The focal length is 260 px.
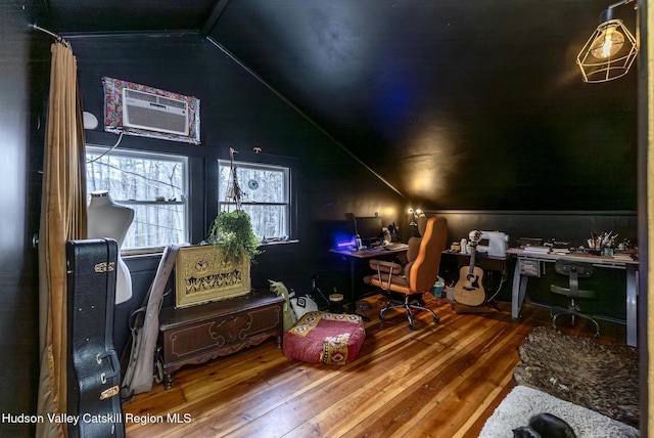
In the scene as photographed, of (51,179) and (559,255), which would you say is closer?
(51,179)

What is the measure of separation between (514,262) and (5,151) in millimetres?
4672

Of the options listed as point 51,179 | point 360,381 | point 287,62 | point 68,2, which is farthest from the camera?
point 287,62

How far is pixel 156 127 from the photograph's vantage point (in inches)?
88.4

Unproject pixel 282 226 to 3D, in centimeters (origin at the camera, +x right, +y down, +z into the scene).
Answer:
(-56, 10, 325)

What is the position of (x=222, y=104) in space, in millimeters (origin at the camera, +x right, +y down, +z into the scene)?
(-1075, -1169, 2666)

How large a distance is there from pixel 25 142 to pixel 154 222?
4.20ft

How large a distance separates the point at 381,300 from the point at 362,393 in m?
2.12

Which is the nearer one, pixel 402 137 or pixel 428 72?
pixel 428 72

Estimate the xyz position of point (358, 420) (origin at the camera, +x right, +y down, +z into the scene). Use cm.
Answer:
(20, 127, 164)

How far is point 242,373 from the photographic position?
2133 mm

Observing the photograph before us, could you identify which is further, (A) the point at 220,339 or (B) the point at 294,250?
(B) the point at 294,250

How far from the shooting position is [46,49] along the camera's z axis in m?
1.31

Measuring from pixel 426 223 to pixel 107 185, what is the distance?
2979mm

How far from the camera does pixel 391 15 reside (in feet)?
5.98

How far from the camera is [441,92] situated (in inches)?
91.3

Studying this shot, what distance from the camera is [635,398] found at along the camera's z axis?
70.7 inches

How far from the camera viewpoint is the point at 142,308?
1.99 m

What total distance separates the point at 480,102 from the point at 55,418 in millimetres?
3446

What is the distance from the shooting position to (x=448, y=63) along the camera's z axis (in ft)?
6.75

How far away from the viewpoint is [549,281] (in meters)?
3.53

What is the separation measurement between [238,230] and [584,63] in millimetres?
2937

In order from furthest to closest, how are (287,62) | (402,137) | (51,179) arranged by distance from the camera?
(402,137) > (287,62) > (51,179)
